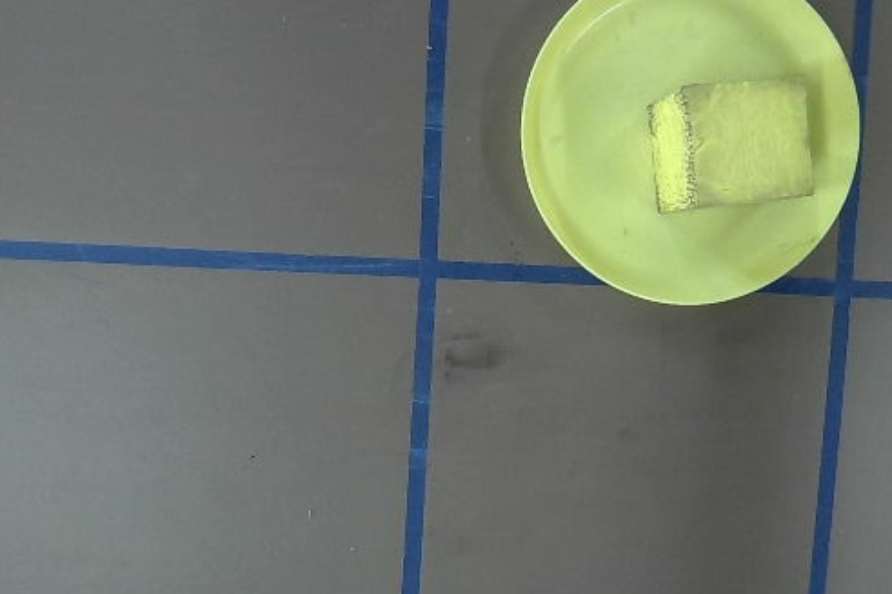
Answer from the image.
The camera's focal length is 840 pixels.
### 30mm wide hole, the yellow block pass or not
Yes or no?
no

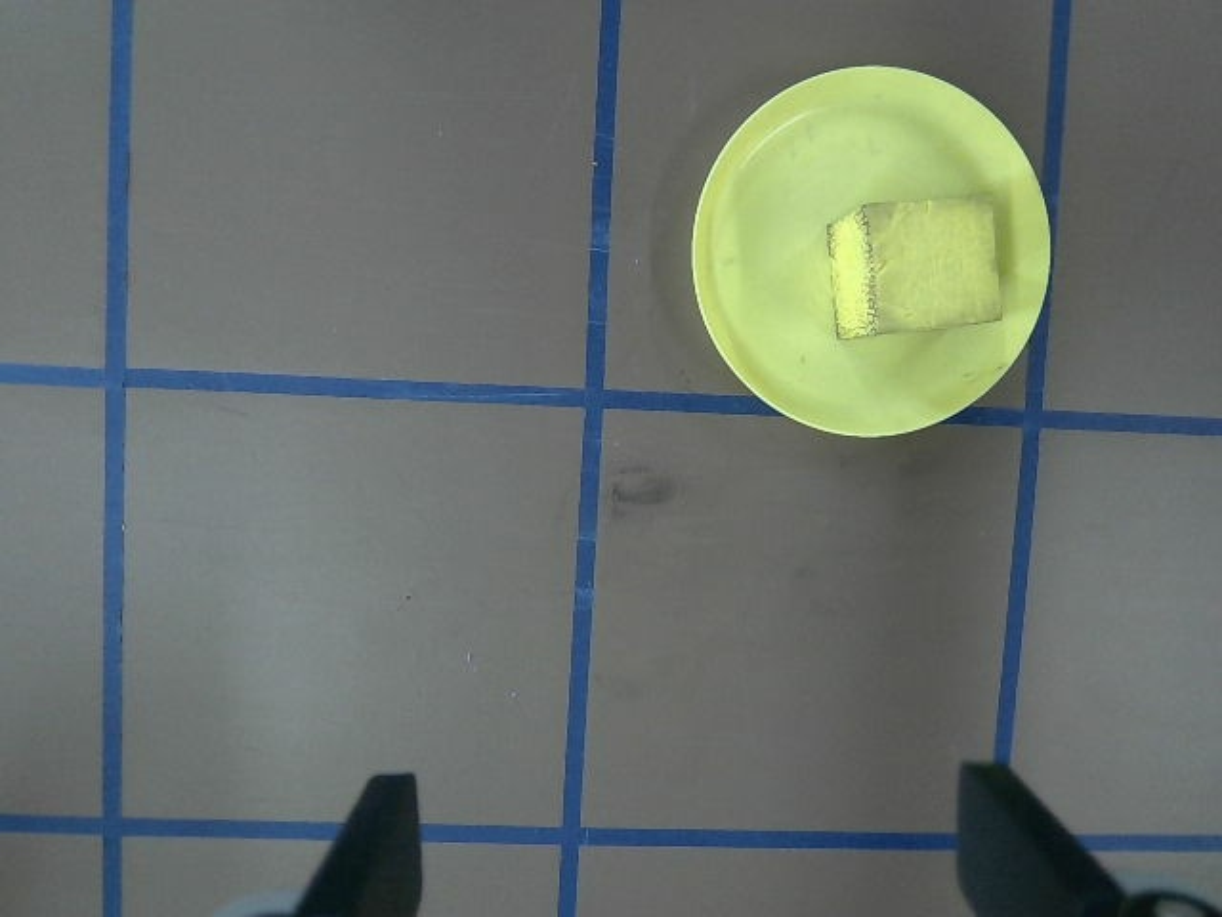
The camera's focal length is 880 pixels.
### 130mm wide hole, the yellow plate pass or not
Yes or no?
no

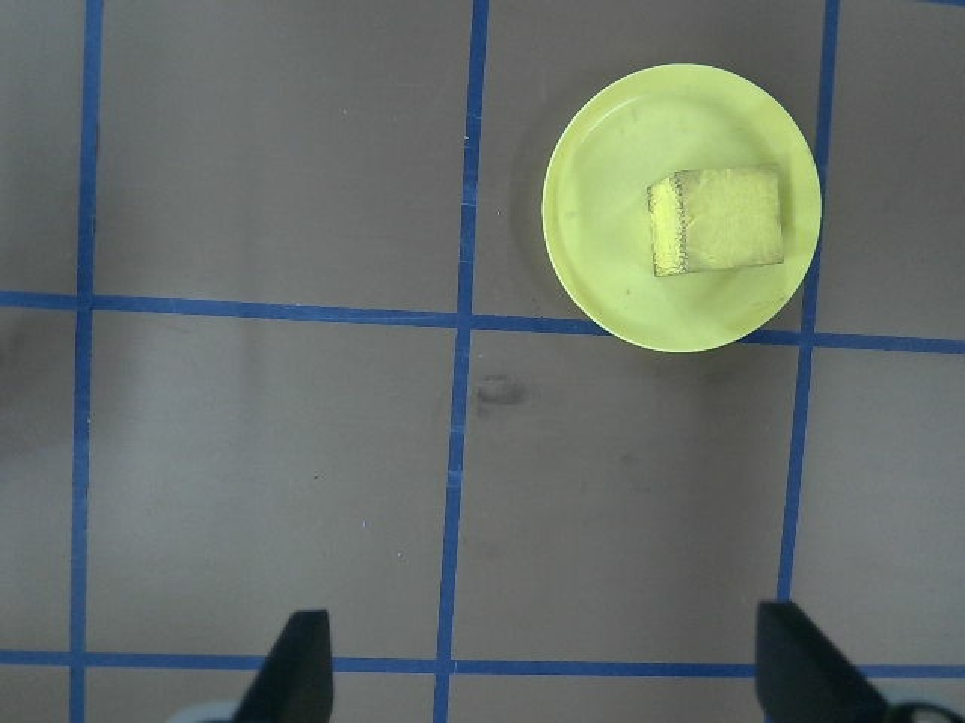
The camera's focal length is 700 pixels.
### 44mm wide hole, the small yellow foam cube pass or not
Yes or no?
no

